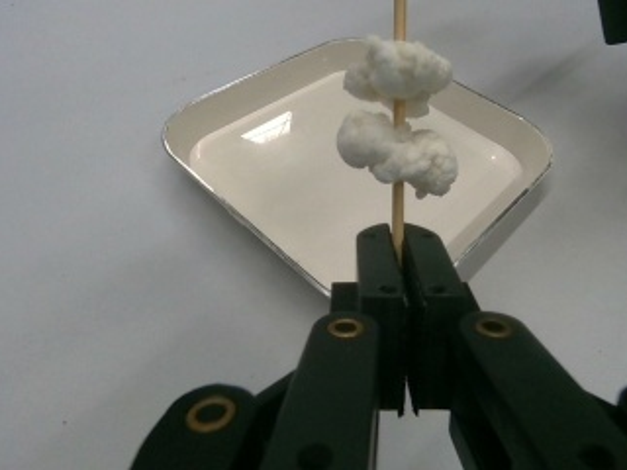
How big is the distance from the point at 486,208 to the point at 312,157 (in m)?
0.090

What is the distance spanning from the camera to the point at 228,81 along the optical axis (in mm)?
263

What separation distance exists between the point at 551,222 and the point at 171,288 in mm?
174

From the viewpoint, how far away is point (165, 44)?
28.9 centimetres

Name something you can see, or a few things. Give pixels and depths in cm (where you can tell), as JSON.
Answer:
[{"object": "thin wooden skewer", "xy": [398, 206]}, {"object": "shallow cream tray", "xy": [259, 167], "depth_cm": 21.3}]

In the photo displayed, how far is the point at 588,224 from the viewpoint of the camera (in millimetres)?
195

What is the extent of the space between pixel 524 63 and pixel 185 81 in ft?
0.753

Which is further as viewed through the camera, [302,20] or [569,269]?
[302,20]

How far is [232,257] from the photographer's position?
0.597 ft

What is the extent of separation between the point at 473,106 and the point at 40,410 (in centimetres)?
23.5

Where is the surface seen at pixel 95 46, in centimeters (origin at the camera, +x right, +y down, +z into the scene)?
(-13.9, -12.2, 28.5)

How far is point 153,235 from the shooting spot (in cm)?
18.8

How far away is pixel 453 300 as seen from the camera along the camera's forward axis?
0.222 feet

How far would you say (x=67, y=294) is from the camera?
170 mm

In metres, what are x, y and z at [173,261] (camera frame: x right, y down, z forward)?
(-0.057, 0.011, 0.180)

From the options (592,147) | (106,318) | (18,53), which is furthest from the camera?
(18,53)

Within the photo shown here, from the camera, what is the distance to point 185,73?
268 mm

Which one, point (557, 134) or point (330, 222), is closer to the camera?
point (330, 222)
